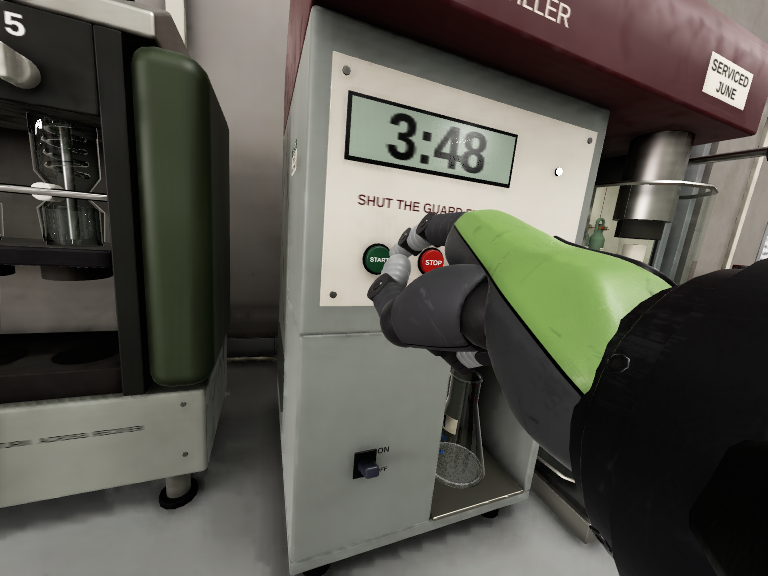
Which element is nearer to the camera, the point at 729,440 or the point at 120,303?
the point at 729,440

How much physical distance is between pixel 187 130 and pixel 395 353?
292 millimetres

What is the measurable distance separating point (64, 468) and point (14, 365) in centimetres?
11.8

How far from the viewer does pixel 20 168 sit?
35.8 centimetres

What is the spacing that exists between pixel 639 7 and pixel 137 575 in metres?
0.68

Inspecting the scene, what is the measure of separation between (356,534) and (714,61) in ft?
1.88

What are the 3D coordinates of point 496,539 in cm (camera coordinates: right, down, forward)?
(13.8, 30.9, 36.7)

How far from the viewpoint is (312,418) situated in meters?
0.26

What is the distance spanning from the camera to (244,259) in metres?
0.75

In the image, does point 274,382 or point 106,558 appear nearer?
point 106,558

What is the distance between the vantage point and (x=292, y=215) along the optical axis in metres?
0.31

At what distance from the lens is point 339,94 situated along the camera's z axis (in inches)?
8.27

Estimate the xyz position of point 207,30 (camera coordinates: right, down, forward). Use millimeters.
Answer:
(-372, -543, 632)

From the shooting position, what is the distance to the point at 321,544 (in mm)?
287

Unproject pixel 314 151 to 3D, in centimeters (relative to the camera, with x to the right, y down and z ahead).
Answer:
(-4.9, -9.7, 21.3)

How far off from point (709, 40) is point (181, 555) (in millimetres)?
730

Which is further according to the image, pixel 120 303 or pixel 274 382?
pixel 274 382

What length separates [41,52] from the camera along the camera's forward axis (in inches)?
9.71

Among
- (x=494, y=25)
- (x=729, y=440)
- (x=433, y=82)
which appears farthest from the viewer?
(x=433, y=82)

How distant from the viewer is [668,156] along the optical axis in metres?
0.35

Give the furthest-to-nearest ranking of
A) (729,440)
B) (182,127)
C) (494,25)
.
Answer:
1. (182,127)
2. (494,25)
3. (729,440)

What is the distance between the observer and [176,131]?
0.28 m

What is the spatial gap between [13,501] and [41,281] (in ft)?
0.79
